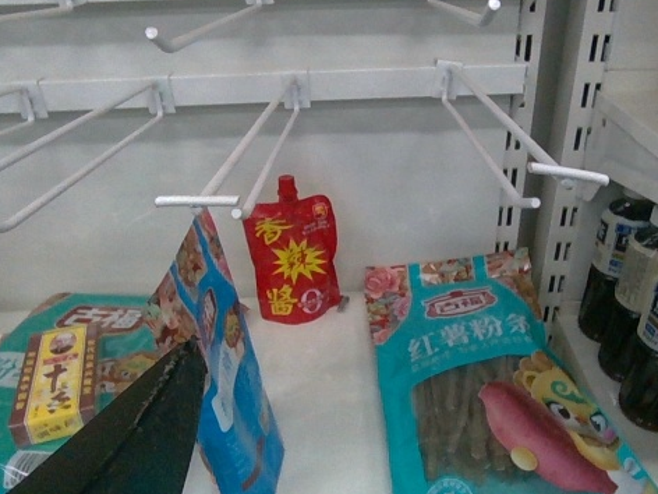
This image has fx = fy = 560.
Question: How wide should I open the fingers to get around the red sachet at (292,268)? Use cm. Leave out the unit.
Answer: 9.3

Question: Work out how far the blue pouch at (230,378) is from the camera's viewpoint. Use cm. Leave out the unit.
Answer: 40.8

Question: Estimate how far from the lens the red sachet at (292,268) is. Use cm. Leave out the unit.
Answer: 61.4

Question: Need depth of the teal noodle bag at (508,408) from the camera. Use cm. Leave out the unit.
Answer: 46.3

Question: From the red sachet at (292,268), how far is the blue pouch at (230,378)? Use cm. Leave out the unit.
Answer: 21.8

